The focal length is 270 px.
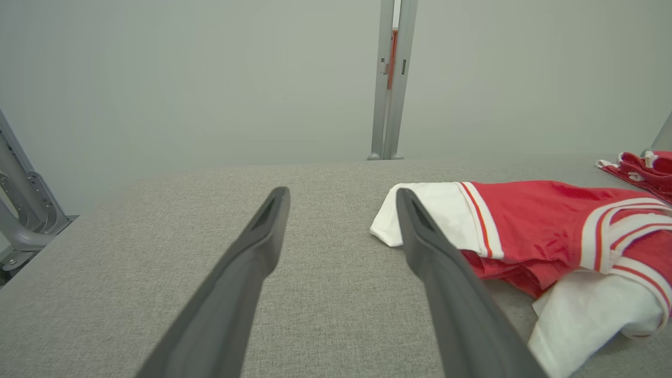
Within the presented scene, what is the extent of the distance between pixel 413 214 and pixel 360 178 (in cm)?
31.6

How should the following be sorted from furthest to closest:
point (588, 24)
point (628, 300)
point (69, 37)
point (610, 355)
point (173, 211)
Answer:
point (588, 24)
point (69, 37)
point (173, 211)
point (610, 355)
point (628, 300)

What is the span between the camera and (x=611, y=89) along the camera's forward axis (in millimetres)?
738

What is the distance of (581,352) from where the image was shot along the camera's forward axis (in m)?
0.165

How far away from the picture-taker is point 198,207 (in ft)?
1.143

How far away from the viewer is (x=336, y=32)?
0.615 metres

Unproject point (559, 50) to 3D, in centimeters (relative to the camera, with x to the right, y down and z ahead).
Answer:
(58.7, -36.3, 66.9)

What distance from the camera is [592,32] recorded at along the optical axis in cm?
65.0

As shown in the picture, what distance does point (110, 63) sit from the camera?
60.1 centimetres

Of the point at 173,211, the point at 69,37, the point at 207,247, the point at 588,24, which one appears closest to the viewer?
the point at 207,247

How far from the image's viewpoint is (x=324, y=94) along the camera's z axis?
27.07 inches

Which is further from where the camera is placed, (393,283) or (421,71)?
(421,71)

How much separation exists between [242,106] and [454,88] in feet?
1.847

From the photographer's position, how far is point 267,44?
0.616m

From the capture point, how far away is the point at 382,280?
248 millimetres

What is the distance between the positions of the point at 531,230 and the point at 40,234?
1.088 m

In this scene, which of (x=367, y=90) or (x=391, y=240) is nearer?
(x=391, y=240)

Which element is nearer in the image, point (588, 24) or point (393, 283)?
point (393, 283)

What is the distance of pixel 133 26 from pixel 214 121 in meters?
0.263

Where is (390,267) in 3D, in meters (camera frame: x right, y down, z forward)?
(0.053, 0.076, 0.260)

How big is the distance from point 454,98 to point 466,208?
0.550m

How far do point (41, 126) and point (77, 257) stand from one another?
661 millimetres

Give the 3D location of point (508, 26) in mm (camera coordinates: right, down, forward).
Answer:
(422, -397, 629)
